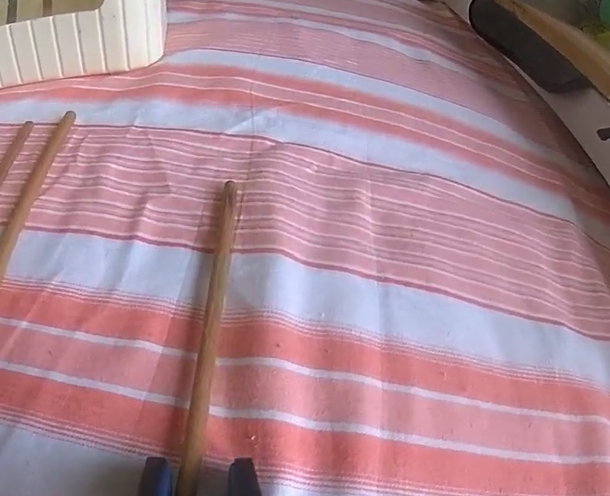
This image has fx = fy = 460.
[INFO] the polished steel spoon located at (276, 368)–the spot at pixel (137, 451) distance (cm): not in frame
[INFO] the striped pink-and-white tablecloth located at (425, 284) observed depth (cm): 18.1
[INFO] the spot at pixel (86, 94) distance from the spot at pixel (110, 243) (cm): 13.7
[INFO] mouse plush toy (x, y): not in this picture
